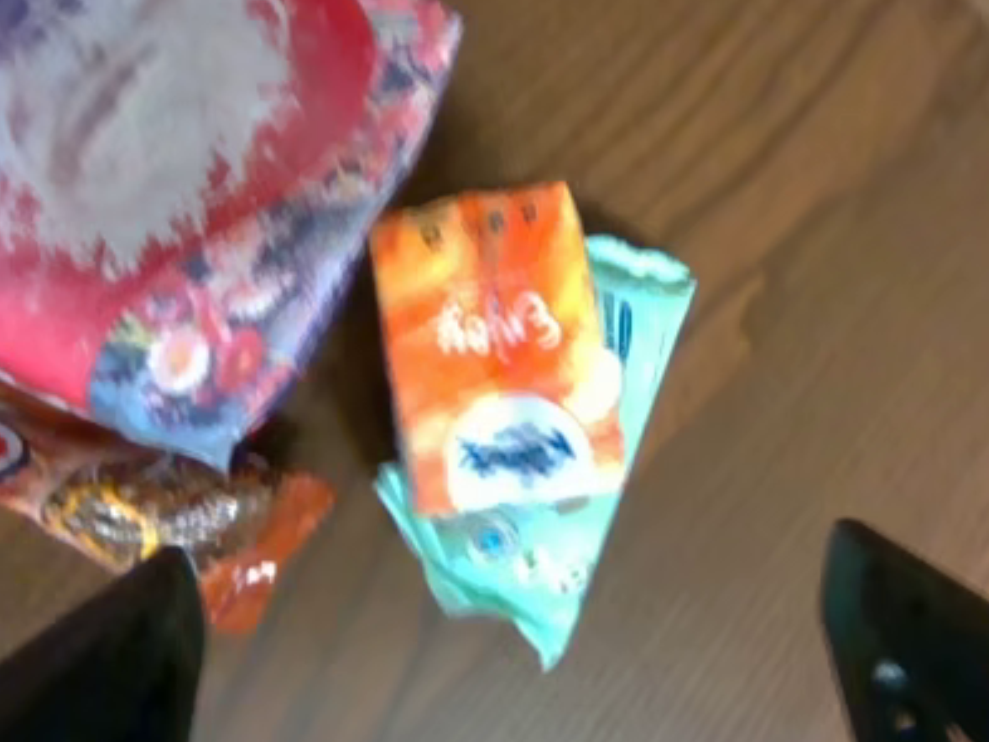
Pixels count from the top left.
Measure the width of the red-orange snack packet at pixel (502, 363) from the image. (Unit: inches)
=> About 2.0 inches.
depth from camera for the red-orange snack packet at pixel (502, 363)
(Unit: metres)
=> About 0.191 metres.
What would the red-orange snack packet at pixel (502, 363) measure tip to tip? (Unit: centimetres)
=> About 7.4 centimetres.
